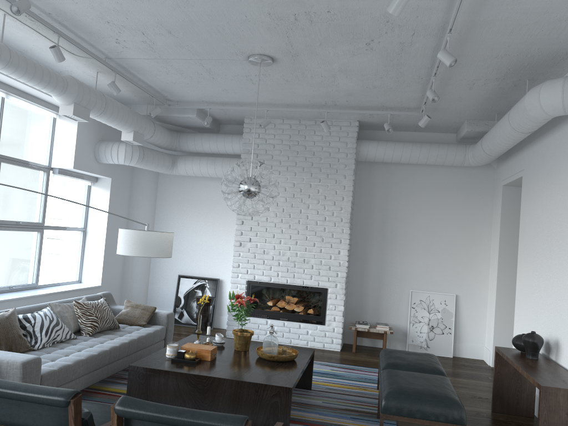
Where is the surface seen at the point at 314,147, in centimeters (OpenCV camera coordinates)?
(43, -94, 700)

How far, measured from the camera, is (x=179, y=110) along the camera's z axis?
273 inches

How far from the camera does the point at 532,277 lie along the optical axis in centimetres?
511

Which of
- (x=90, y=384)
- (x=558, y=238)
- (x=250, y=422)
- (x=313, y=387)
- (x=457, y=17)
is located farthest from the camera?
(x=313, y=387)

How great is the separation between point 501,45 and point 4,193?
24.0 metres

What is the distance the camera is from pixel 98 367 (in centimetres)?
419

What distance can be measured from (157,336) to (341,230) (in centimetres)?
288

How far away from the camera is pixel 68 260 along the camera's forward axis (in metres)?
39.1

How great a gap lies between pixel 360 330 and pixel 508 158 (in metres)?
3.01

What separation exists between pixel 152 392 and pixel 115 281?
405 cm

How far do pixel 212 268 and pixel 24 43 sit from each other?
411 cm

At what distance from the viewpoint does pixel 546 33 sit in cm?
377

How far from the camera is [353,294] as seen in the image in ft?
24.1

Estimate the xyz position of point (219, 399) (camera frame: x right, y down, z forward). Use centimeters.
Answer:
(-49, 141, 372)

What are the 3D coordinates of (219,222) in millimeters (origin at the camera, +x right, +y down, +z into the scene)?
(-1017, 154, 7812)

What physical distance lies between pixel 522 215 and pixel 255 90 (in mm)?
3426

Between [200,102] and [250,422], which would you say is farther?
[200,102]

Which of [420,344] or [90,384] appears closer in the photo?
[90,384]

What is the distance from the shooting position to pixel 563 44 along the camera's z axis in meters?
3.95

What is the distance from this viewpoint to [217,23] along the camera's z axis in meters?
4.08

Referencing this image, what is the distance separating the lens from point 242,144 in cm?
720

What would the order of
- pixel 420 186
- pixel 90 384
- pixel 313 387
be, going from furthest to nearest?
pixel 420 186, pixel 313 387, pixel 90 384

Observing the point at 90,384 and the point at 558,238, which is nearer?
the point at 90,384
